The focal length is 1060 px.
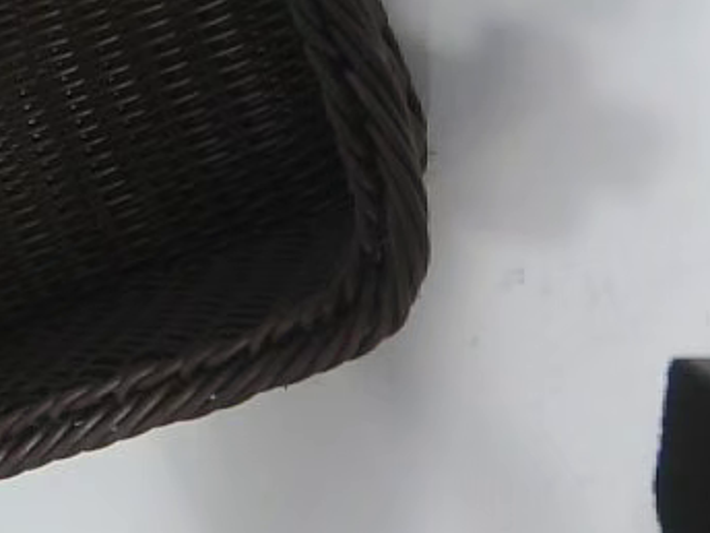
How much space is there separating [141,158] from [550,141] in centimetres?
14.1

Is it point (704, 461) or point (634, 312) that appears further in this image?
point (634, 312)

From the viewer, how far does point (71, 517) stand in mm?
388

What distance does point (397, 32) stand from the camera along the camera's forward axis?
34.0 centimetres

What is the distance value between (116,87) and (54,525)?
0.530 feet

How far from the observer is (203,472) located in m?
0.37

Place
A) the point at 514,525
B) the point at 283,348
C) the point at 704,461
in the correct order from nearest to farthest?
the point at 704,461 < the point at 283,348 < the point at 514,525

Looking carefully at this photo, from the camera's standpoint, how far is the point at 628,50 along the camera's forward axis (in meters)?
0.31

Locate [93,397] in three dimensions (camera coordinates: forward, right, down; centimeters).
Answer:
(26.8, -6.6, 3.3)

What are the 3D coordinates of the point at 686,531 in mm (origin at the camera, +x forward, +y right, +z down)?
(120, 35, 28)

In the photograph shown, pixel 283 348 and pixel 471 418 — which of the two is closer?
pixel 283 348

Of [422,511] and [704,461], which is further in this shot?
[422,511]

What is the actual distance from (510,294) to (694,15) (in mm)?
96

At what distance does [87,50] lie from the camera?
0.38 m

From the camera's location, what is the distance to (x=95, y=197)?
375 mm

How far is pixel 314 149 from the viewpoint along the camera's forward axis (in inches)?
13.49

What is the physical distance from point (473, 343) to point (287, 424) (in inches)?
2.73

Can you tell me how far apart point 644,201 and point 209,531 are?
0.18m

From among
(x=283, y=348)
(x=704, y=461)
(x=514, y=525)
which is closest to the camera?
(x=704, y=461)

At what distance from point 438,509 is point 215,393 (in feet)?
0.35

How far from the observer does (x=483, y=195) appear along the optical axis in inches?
13.00

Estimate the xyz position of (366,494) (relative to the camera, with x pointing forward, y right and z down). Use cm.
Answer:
(34.6, 0.3, 7.2)

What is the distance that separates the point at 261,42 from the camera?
34.9 centimetres
